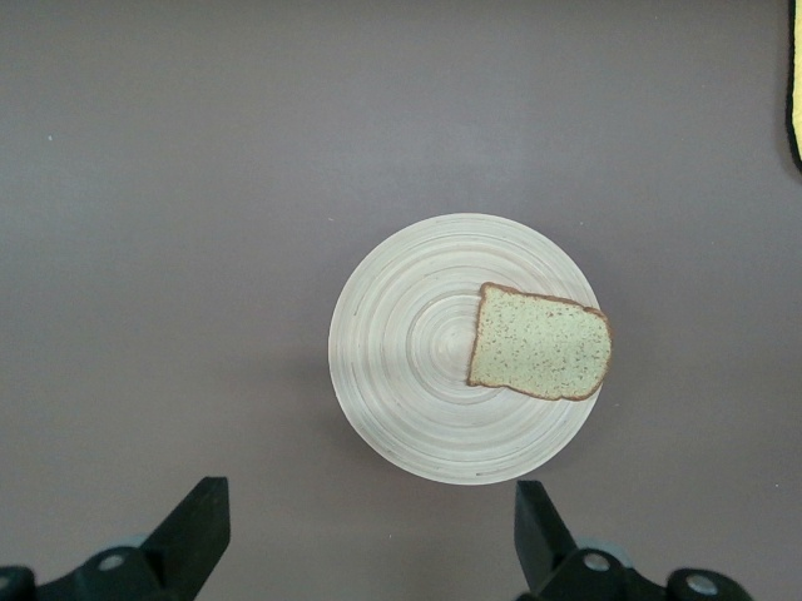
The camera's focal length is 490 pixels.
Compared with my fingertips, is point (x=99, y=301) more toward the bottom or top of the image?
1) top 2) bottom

1

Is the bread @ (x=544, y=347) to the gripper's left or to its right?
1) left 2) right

2

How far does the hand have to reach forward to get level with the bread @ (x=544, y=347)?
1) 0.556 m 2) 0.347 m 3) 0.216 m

2

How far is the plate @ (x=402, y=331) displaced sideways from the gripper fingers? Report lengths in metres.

Right by 0.007 m

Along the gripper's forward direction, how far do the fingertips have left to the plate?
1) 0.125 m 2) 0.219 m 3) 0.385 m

3

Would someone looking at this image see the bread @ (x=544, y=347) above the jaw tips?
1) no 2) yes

2

